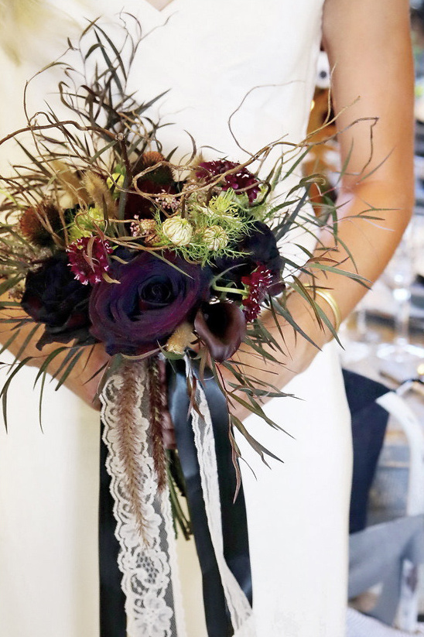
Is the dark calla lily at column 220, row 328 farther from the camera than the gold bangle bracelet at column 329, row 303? Nope
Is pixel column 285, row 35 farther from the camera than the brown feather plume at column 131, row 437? Yep
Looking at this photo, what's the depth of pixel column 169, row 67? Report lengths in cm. 87.8
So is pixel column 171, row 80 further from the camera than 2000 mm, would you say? Nope
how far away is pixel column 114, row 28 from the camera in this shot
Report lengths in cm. 86.1
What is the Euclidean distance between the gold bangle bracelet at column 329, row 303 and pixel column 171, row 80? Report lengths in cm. 24.6
